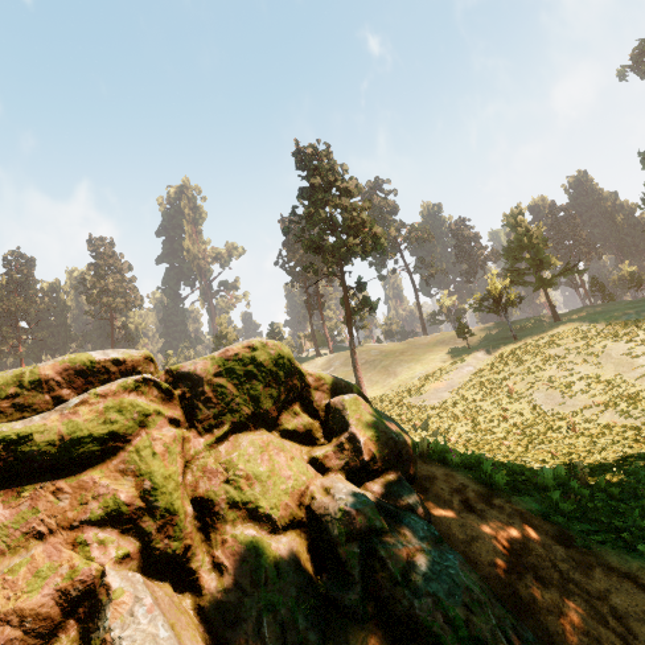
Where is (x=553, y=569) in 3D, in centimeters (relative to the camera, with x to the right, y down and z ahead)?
(336, 355, 616)

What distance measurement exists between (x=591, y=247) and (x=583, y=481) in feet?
241

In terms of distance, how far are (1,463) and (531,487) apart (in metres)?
9.34

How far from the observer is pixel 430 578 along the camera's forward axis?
472 centimetres

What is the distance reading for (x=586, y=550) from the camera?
23.0ft

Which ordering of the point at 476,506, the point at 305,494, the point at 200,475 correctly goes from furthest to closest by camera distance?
1. the point at 476,506
2. the point at 305,494
3. the point at 200,475

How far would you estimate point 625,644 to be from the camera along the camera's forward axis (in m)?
5.21

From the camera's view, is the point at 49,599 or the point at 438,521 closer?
the point at 49,599

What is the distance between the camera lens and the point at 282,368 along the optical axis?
6.28 meters

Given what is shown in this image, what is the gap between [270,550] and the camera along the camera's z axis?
196 inches

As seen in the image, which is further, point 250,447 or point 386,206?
point 386,206

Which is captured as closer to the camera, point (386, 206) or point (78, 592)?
point (78, 592)

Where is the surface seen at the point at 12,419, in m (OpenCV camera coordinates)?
(-3.65, 1.13, 5.33)

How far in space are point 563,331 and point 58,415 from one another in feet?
124

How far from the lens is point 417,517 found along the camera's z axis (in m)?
5.72

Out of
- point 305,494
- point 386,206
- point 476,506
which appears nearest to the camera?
point 305,494

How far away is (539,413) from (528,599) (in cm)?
2041

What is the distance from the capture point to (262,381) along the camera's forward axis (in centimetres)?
608

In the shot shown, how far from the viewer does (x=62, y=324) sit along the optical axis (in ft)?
268

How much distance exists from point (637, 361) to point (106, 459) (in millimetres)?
28895

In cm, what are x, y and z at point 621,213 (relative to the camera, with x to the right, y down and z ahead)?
(5514, -2012, 7335)

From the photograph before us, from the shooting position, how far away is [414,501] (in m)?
6.12

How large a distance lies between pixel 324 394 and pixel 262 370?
1.55m
